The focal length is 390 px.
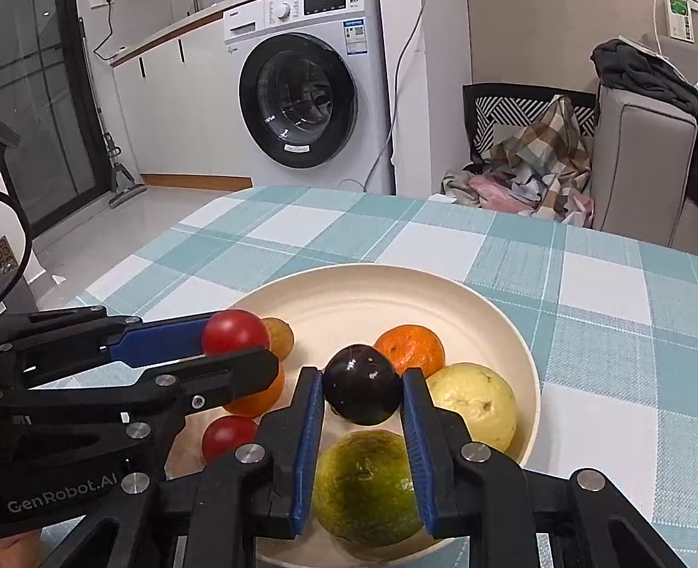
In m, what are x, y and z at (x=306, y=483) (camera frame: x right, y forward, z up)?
(-0.010, 0.078, -0.045)

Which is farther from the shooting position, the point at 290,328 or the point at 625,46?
the point at 625,46

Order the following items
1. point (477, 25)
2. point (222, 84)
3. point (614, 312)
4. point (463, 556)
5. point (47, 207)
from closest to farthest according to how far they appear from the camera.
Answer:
point (463, 556), point (614, 312), point (477, 25), point (222, 84), point (47, 207)

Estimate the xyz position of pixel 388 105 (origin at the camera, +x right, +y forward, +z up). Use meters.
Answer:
(0.116, 1.080, 0.547)

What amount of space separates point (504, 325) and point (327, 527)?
0.141 metres

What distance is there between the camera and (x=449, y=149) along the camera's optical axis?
1.255 m

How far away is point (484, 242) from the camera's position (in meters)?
0.321

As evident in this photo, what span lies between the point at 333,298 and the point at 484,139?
1.412 meters

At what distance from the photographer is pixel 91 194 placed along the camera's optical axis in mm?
1933

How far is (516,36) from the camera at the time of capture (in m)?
1.136

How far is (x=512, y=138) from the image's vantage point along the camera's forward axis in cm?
130.9

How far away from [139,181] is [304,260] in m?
2.315

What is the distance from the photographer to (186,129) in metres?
1.671

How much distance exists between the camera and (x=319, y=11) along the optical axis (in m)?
0.936

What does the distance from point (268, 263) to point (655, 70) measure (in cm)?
89.8

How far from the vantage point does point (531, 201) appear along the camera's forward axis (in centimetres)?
116.3

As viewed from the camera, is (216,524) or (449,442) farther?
(449,442)
